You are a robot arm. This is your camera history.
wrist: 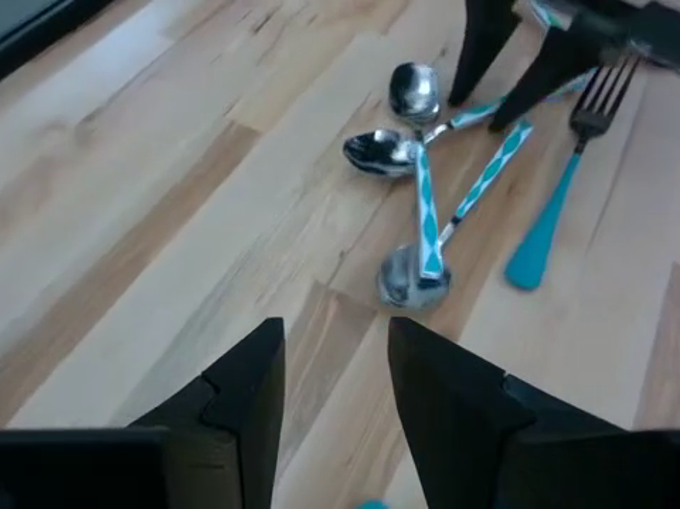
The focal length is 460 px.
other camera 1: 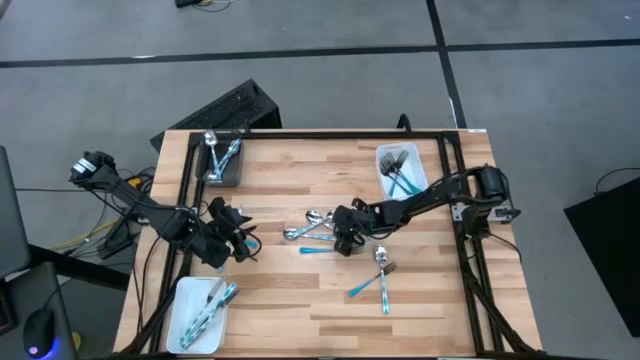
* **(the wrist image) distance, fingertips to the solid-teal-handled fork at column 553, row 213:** 23 cm
